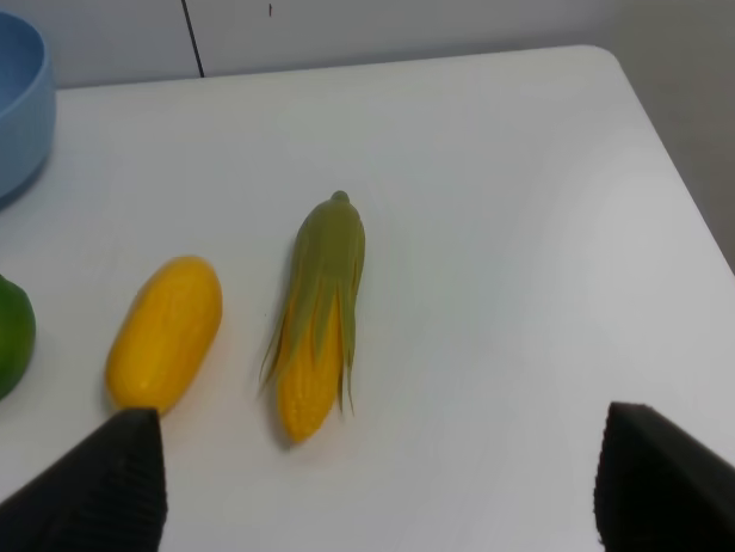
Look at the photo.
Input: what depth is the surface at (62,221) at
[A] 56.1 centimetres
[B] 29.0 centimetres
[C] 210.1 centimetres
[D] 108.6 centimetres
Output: A
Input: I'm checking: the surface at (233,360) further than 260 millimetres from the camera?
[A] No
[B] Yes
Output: B
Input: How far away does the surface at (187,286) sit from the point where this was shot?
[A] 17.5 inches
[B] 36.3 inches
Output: A
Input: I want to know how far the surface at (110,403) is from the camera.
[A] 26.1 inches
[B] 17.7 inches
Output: B
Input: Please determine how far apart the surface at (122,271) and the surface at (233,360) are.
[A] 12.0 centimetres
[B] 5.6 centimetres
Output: A
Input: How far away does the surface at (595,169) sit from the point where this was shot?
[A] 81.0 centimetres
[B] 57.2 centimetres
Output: B
